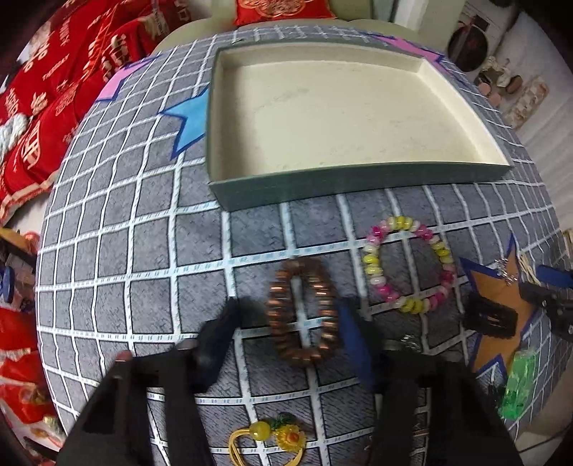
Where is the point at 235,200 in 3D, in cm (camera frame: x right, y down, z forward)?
(-3.2, -2.7, 12.9)

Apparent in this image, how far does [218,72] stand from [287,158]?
13.4 cm

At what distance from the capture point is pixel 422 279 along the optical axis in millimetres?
130

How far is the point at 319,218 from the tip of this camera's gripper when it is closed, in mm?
57

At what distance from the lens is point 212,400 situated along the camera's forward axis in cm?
10.5

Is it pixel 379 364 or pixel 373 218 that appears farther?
pixel 373 218

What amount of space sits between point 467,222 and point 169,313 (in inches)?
9.43

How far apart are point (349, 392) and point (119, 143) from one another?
30.1cm

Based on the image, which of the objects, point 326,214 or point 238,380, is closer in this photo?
point 238,380

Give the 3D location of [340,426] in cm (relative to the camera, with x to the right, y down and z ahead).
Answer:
(3.2, 11.3, 10.2)

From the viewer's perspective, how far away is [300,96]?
0.576 ft

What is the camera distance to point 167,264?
131 millimetres

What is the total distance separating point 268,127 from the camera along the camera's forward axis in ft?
0.530

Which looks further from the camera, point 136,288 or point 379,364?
point 136,288

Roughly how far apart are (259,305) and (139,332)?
0.087 m

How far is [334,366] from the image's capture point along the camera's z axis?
11.4cm

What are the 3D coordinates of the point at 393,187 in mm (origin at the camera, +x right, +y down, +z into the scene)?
(79, -44, 150)

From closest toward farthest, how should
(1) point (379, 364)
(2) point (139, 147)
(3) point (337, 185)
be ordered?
1. (1) point (379, 364)
2. (3) point (337, 185)
3. (2) point (139, 147)

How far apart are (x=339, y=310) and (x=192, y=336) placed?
88 mm

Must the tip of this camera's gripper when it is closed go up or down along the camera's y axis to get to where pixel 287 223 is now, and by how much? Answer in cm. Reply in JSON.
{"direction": "up", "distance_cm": 4.9}

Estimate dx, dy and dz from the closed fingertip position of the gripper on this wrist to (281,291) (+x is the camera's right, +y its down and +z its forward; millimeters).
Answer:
(-4, -9, -9)

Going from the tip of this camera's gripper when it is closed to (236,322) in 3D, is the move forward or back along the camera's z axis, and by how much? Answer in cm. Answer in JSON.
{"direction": "back", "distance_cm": 2.4}

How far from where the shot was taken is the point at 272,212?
0.142 meters

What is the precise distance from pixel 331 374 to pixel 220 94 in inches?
9.59

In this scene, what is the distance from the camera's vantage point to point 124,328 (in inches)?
4.54

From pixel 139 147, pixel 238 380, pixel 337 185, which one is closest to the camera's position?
pixel 238 380

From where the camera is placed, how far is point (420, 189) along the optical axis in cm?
15.1
